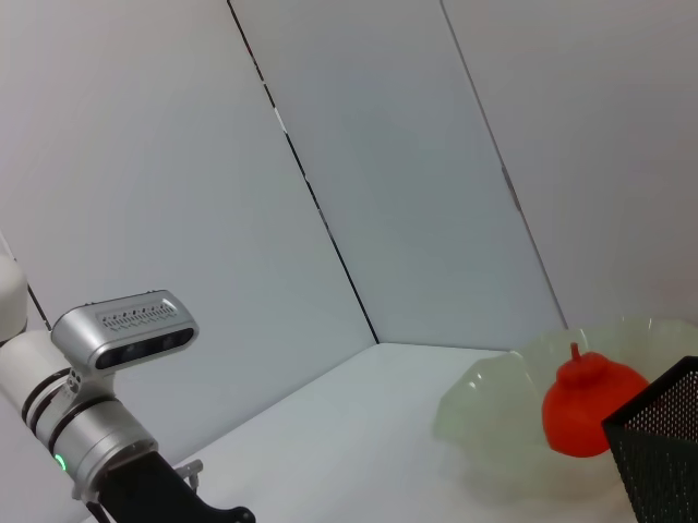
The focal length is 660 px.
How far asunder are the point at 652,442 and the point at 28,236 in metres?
0.762

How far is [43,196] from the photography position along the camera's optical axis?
2.740 ft

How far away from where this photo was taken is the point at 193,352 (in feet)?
3.013

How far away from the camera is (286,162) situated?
3.249ft

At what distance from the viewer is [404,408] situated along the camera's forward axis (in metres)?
0.750

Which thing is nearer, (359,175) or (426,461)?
(426,461)

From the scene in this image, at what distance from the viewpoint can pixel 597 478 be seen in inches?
17.86

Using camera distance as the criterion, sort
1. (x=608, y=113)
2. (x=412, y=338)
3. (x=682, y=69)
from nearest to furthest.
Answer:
1. (x=682, y=69)
2. (x=608, y=113)
3. (x=412, y=338)

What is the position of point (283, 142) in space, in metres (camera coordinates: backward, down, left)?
(-0.988, -0.181, 0.110)

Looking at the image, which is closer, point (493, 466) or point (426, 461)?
point (493, 466)

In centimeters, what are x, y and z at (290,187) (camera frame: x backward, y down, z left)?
(-99.2, -11.3, 9.9)

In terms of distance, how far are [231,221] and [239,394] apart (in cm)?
24.9

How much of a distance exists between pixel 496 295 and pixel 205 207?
16.82 inches

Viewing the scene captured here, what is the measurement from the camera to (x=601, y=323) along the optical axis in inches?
25.49

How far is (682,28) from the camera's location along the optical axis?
1.526 feet

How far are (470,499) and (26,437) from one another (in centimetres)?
57.1

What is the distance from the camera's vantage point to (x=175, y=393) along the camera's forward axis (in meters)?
0.906

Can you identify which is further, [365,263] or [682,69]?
[365,263]

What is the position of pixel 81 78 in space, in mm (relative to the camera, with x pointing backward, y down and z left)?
(-859, -238, 354)

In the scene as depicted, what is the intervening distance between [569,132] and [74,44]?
2.087 ft

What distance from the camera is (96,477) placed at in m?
0.423

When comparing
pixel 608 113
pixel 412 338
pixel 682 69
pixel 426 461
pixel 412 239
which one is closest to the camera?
pixel 682 69

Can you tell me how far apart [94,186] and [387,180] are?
1.249 feet
